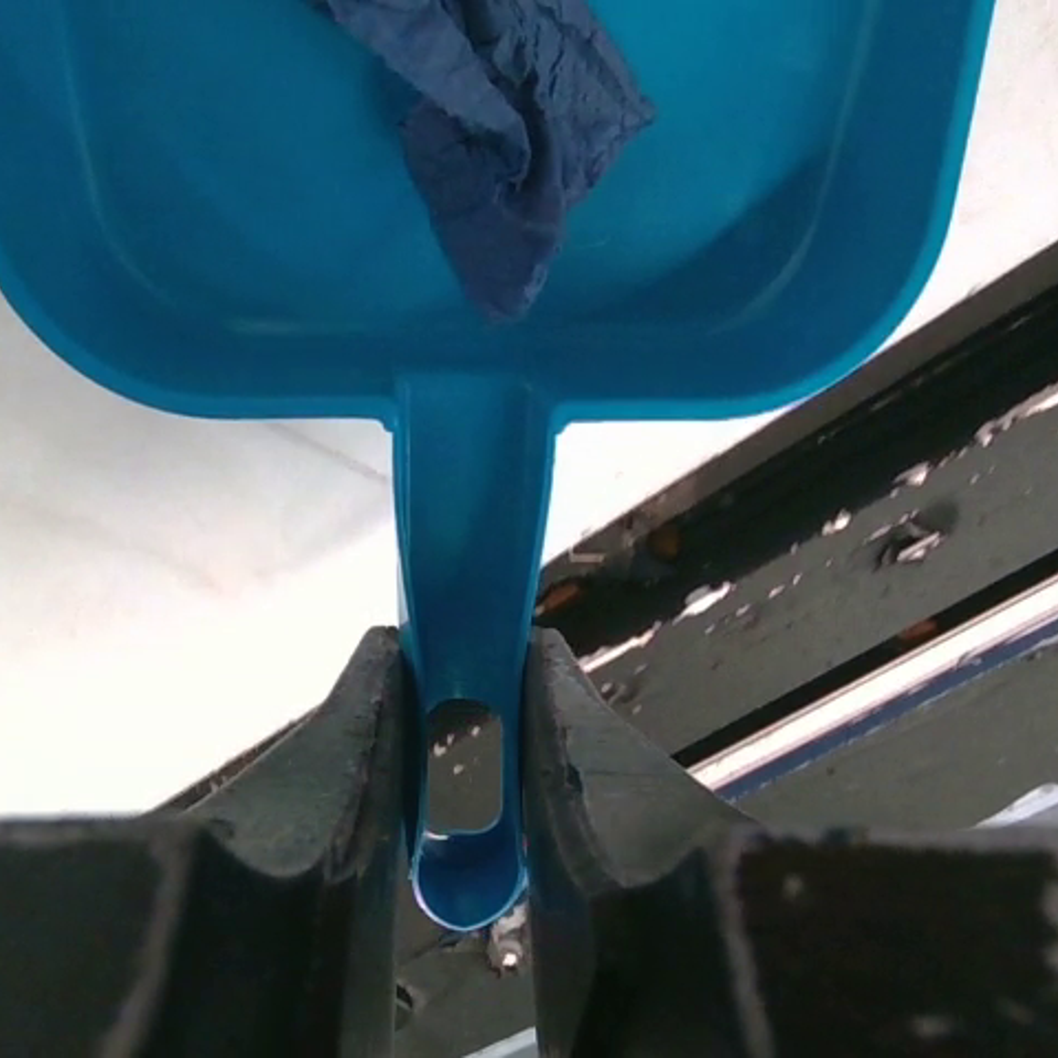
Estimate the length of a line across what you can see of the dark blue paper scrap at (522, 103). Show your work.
Physical span ≈ 3.0 cm
Opposite edges: (405, 164), (621, 53)
Span in the image = √((621 − 405)² + (164 − 53)²) = 243 px
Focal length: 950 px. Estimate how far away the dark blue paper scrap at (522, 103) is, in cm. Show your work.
Distance from the camera = focal length × physical span ÷ span in the image = 950 × 3.0 ÷ 243 = 11.7 cm
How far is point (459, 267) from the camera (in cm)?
11.8
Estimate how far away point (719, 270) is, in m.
0.134
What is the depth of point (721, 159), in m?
0.131
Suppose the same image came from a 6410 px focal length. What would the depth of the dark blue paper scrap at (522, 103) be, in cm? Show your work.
Distance from the camera = focal length × physical span ÷ span in the image = 6410 × 3.0 ÷ 243 = 79.1 cm
